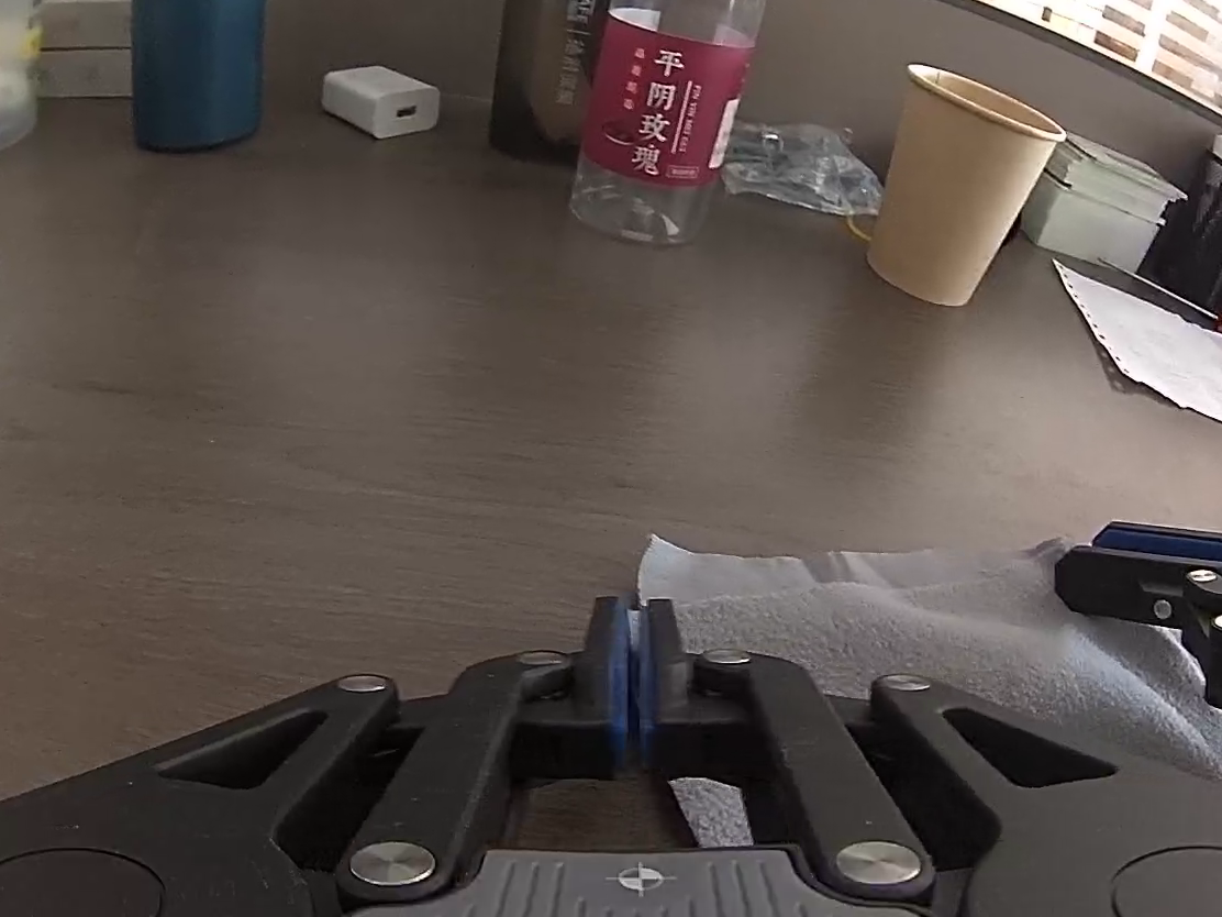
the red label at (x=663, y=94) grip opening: 6 centimetres
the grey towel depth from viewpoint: 20 centimetres
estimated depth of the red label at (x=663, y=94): 30 centimetres
